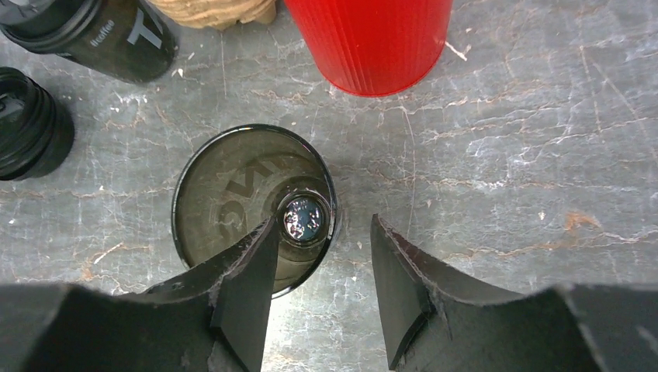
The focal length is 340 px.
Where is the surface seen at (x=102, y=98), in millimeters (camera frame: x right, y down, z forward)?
(-215, -86, 319)

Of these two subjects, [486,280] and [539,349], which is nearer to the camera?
[539,349]

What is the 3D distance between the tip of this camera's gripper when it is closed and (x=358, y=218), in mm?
102

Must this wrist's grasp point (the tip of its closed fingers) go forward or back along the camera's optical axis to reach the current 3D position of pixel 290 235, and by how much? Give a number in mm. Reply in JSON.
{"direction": "forward", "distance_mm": 72}

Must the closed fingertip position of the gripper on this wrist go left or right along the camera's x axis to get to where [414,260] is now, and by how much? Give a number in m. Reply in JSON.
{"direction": "right", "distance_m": 0.026}

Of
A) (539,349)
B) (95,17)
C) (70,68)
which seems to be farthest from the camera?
(70,68)

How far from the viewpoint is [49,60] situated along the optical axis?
1.121 ft

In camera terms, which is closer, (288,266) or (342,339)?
(288,266)

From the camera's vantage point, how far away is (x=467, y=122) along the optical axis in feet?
0.789

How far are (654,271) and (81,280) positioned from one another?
0.431m

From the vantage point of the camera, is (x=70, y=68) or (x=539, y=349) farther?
(x=70, y=68)

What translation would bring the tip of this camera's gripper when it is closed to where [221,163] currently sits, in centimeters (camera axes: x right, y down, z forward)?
(-5.8, -3.0, 3.8)

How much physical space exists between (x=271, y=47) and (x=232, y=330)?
258mm

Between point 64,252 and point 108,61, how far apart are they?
179 millimetres

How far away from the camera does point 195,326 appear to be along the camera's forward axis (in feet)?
0.187

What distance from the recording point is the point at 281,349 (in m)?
0.248

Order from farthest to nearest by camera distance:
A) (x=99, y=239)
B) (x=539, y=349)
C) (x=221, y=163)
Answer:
(x=99, y=239), (x=221, y=163), (x=539, y=349)

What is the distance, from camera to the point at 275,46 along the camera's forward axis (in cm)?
28.4

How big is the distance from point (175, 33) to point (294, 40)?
0.119m

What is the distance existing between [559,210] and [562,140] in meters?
0.048

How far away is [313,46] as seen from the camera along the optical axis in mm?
221

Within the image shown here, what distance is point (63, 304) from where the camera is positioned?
0.033 meters

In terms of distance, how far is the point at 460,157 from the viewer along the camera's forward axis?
0.238 metres

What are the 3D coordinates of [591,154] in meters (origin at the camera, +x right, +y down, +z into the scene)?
(0.175, -0.022, 0.220)

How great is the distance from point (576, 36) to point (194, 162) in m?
0.267

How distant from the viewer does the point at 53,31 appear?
0.216 metres

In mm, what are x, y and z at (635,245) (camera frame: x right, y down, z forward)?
(193, 36, 208)
